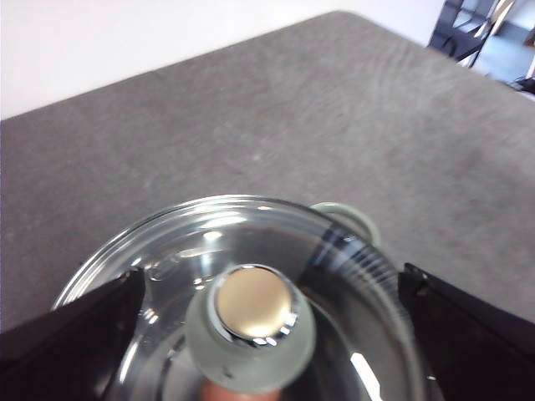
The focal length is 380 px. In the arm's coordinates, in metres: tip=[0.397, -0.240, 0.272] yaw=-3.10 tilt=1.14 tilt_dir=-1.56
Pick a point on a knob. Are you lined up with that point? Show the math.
Knob: pixel (255, 321)
Going straight down, the gripper lands at: (262, 369)
Error right in the picture ≈ -0.004 m
Error up in the picture ≈ 0.017 m
Picture right, in the arm's axes = (cos(yaw), sin(yaw)) = (cos(-3.10), sin(-3.10)) = (-0.999, -0.042)
Picture up, in the arm's axes = (-sin(yaw), cos(yaw)) = (0.042, -0.999)
Move = error right * picture right + error up * picture up = -0.004 * (-0.999, -0.042) + 0.017 * (0.042, -0.999) = (0.005, -0.017) m
New position = tip + move = (0.397, -0.240) + (0.005, -0.017) = (0.402, -0.257) m
Length of the move = sqrt(0.005^2 + (-0.017)^2) = 0.018 m
Lined up (within 0.02 m)? 0.018 < 0.02, so yes
